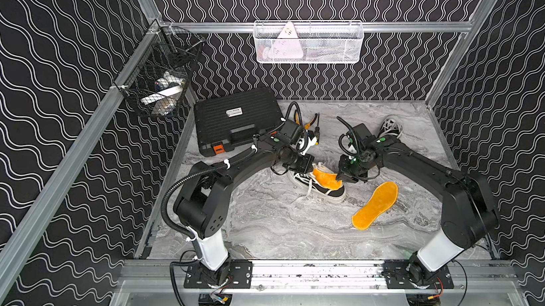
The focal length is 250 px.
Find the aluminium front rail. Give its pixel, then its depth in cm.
(141, 277), 76.2 cm
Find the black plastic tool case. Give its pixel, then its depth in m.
(222, 123), 1.057 m
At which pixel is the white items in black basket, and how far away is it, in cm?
(163, 102), 83.9 cm
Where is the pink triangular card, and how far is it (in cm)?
(282, 49), 89.6 cm
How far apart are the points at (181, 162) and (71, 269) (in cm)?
47.2
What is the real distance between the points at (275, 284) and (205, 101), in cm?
80.4
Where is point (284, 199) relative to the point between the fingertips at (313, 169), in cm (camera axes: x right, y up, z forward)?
-10.4, -11.6, 2.8
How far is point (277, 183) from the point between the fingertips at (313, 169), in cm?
16.6
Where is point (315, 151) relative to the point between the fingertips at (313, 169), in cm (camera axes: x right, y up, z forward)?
1.7, 5.1, 16.0
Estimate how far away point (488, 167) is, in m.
0.871
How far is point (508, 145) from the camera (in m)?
0.777
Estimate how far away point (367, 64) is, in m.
1.111
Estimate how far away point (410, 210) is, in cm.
89.0
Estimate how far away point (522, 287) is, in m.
0.740
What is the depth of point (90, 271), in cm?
65.1
